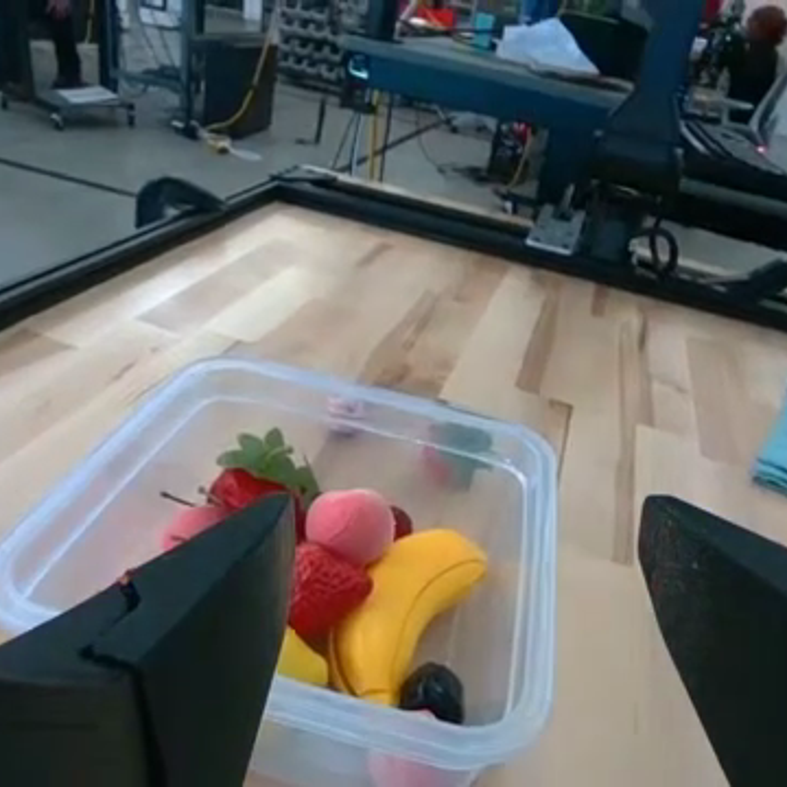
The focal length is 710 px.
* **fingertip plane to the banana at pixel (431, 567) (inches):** 7
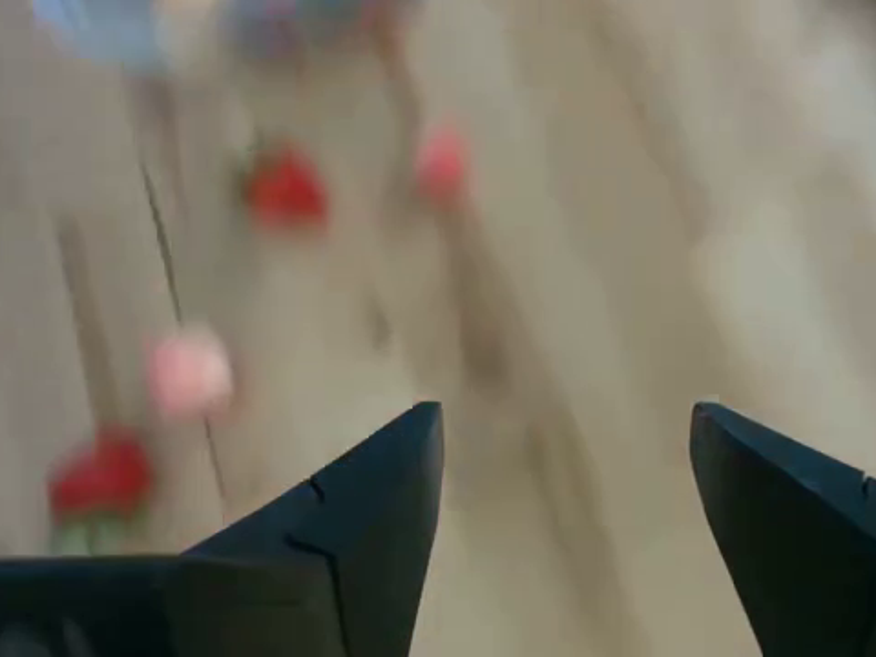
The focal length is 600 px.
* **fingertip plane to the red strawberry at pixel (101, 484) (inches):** 4
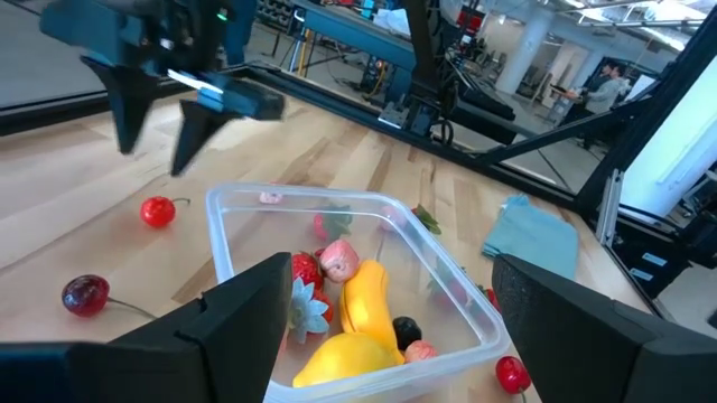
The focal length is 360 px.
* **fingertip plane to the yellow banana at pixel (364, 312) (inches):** 4
